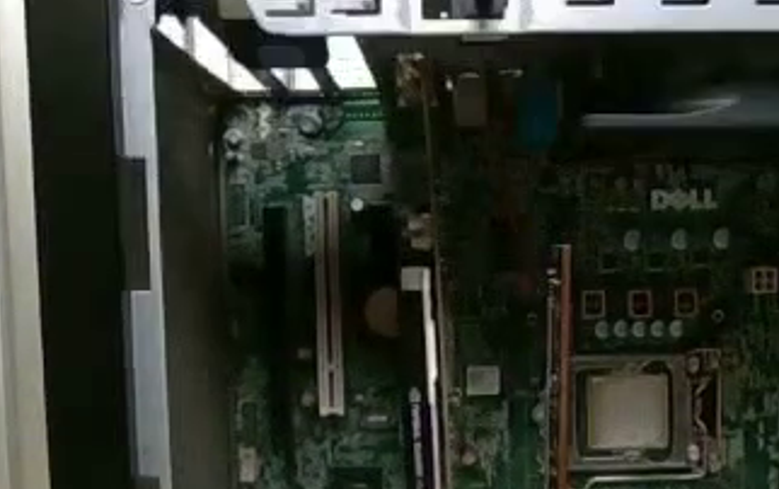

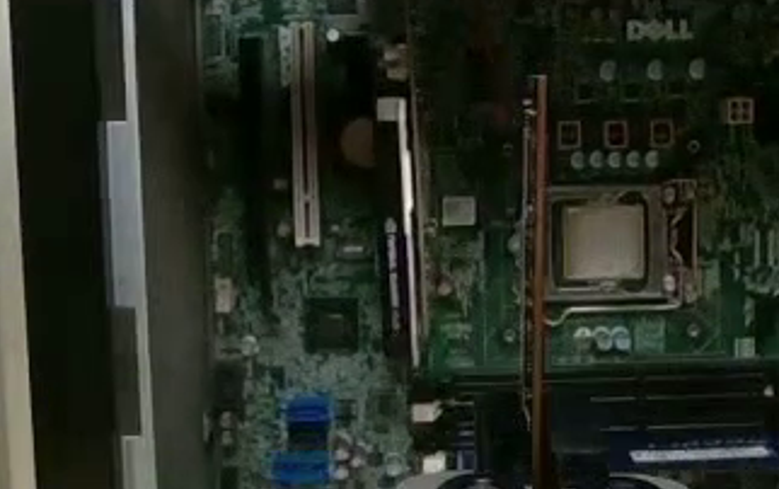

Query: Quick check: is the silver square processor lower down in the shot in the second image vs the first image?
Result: No
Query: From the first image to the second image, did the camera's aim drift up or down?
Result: Down
